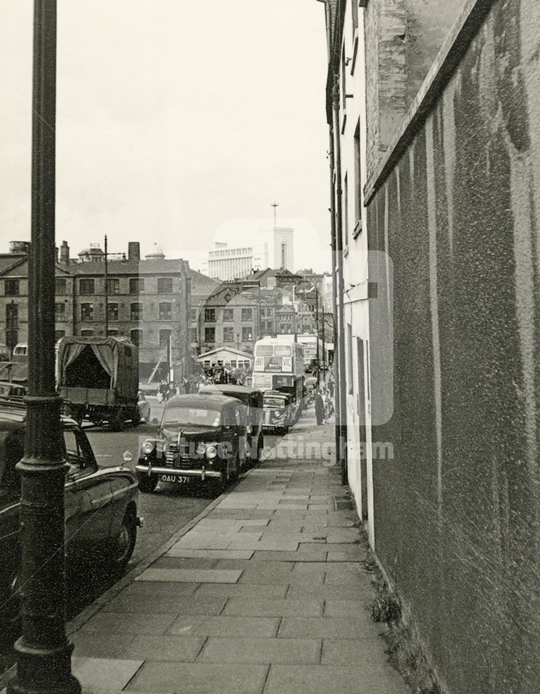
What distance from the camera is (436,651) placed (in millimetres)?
4015

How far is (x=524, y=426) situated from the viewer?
241cm

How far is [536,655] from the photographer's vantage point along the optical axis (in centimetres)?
235

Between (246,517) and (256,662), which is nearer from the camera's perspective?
(256,662)

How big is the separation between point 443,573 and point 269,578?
342cm

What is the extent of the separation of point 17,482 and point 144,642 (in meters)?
1.55

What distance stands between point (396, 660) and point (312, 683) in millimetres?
705

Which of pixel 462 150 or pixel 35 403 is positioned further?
pixel 35 403

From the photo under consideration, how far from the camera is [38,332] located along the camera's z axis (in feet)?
12.5

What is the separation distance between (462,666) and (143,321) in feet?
187

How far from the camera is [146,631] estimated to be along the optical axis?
17.4 feet

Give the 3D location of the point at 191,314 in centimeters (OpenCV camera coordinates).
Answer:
(-697, -294, 6104)

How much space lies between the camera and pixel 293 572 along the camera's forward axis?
23.3 ft

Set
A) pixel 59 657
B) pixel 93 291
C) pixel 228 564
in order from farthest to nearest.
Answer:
1. pixel 93 291
2. pixel 228 564
3. pixel 59 657

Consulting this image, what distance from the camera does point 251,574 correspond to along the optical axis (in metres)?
7.05

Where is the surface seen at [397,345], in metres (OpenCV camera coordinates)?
(1.00, -0.01, 5.37)

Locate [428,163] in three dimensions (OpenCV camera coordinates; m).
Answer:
(0.92, -1.06, 3.97)

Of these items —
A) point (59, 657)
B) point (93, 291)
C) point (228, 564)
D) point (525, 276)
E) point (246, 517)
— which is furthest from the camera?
point (93, 291)

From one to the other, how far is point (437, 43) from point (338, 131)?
28.1ft

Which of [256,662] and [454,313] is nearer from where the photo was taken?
[454,313]

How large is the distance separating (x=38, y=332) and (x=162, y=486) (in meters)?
10.3

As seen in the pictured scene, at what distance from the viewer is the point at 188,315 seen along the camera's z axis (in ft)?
189

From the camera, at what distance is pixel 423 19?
7495mm
